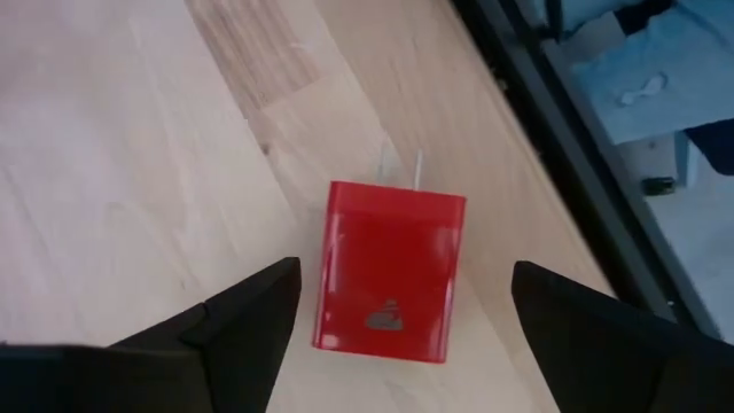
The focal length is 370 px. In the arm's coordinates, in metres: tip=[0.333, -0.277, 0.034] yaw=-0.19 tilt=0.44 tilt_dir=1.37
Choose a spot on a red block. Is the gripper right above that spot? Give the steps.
Red block: at (388, 272)
Where the gripper would land: (401, 272)
Gap right in the picture ≈ -0.005 m
Gap up in the picture ≈ 0.000 m
Picture right, in the arm's axes = (cos(yaw), sin(yaw)) = (cos(-0.19), sin(-0.19)) = (0.982, -0.189)
Picture up, in the arm's axes = (-sin(yaw), cos(yaw)) = (0.189, 0.982)
Move = gap right * picture right + gap up * picture up = -0.005 * (0.982, -0.189) + 0.000 * (0.189, 0.982) = (-0.005, 0.001) m
Goal = tip + move = (0.333, -0.277) + (-0.005, 0.001) = (0.328, -0.276) m
Length of the move = sqrt((-0.005)^2 + 0.001^2) = 0.005 m
Lined up (within 0.02 m)? 0.005 < 0.02, so yes
